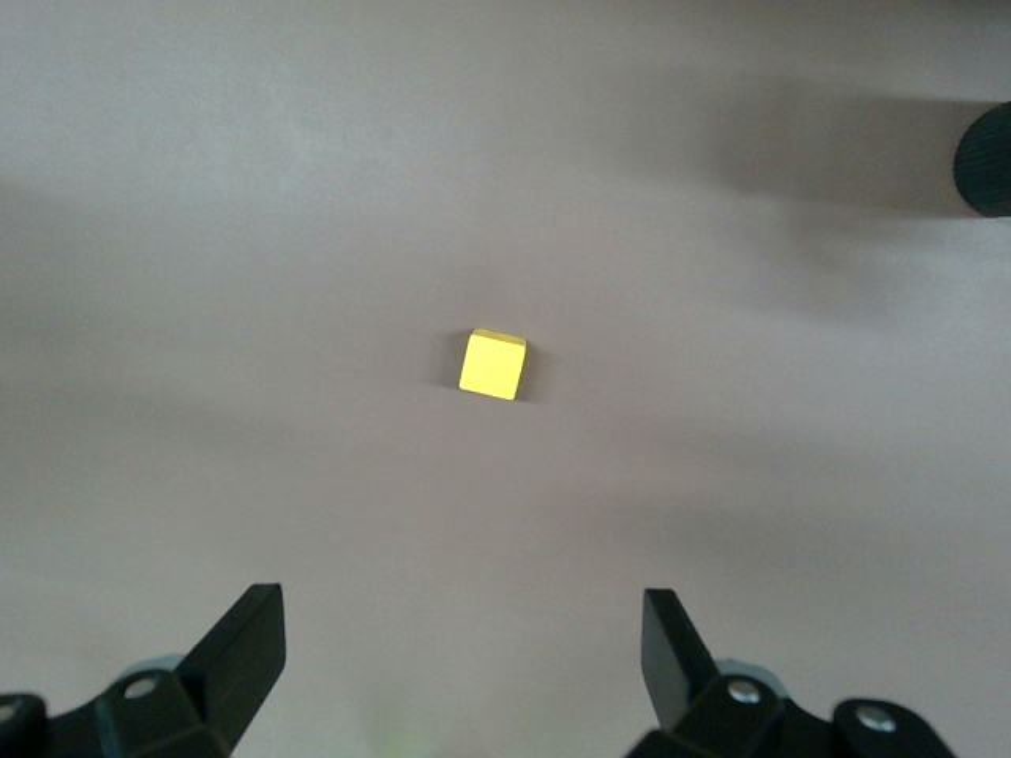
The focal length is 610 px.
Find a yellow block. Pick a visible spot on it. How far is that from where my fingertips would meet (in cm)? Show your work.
Where the fingertips would meet: at (469, 603), depth ~ 16.4 cm
Yellow block: at (493, 362), depth ~ 52.6 cm
Ahead = object depth - fingertip depth = 52.6 - 16.4 = 36.2 cm
Right of the fingertips ~ -0.3 cm
Down from the fingertips ~ -7.6 cm
Straight-line distance = sqrt(ahead**2 + right**2 + down**2) = sqrt(36.2**2 + (-0.3)**2 + (-7.6)**2) = 37.0 cm
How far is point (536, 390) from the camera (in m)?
0.58
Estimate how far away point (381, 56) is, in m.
0.52
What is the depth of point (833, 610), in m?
0.61
